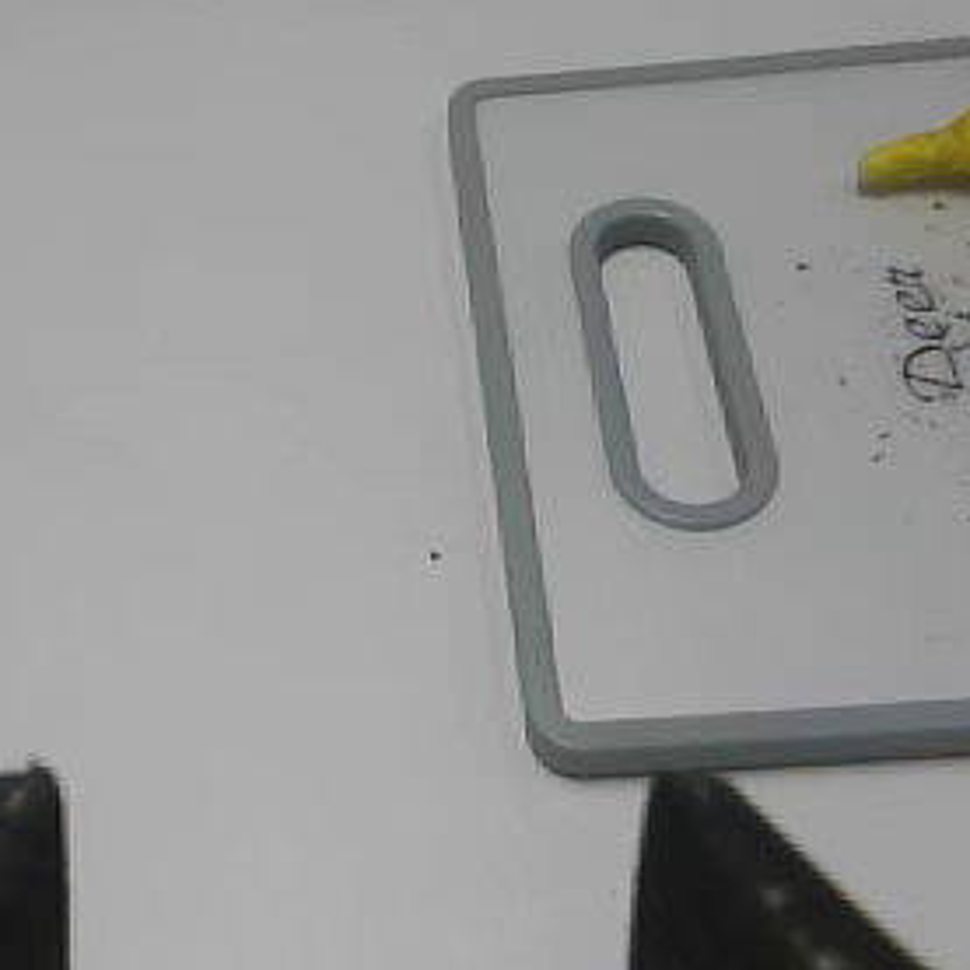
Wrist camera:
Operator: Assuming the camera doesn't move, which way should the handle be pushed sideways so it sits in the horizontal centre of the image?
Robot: left
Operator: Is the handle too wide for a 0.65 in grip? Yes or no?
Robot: yes
